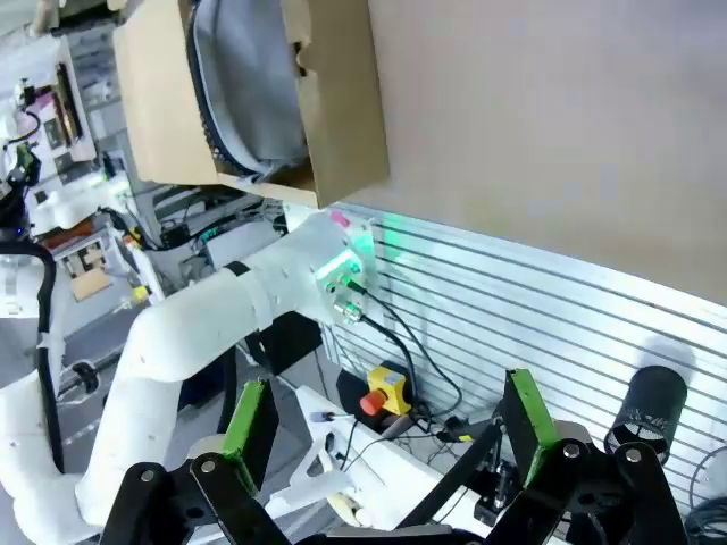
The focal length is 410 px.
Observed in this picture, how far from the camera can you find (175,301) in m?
0.505

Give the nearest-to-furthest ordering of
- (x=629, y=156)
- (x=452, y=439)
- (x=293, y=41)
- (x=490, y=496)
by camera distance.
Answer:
(x=629, y=156) < (x=293, y=41) < (x=490, y=496) < (x=452, y=439)

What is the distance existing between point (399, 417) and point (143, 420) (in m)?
0.475

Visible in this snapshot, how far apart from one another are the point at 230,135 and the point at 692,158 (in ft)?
1.244

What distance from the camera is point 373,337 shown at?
2.472 ft

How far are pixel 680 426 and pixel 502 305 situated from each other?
0.309 m

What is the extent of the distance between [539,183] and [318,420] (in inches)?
27.89

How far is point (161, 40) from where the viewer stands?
361 millimetres

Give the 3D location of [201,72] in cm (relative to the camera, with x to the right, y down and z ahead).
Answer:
(-15.3, -19.7, 33.7)

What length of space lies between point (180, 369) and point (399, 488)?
54.2 cm

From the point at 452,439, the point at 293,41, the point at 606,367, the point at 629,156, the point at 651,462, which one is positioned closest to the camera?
the point at 651,462

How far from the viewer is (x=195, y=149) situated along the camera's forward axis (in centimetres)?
41.6

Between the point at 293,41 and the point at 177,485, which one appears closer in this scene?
the point at 177,485

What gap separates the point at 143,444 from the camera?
448 mm

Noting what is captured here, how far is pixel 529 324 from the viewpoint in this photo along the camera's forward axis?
0.521m

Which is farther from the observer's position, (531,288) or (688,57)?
(531,288)

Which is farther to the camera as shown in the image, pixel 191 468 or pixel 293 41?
pixel 293 41

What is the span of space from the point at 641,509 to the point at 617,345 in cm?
45.0

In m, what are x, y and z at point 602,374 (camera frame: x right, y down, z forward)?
(0.314, 0.123, 0.471)

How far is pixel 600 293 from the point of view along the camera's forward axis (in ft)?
1.407

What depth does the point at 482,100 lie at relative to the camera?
0.938ft

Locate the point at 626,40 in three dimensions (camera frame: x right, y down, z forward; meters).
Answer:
(0.167, -0.152, 0.192)

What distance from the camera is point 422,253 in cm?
59.8
